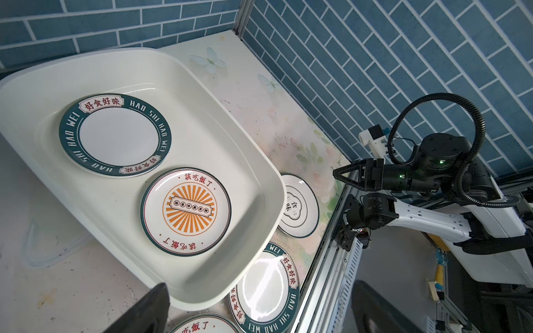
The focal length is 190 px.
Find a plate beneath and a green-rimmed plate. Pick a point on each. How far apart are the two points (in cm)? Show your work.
Plate beneath: pixel (298, 222), depth ≈ 54.1 cm
Green-rimmed plate: pixel (115, 138), depth ≈ 37.8 cm
Offset across the image ≈ 44.9 cm
Depth offset = 54.1 - 37.8 = 16.3 cm
Distance = √(offset across the image² + depth offset²) = √(44.9² + 16.3²) = 47.8 cm
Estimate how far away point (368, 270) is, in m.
0.60
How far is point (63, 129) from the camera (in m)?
0.33
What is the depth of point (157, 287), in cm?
8.7
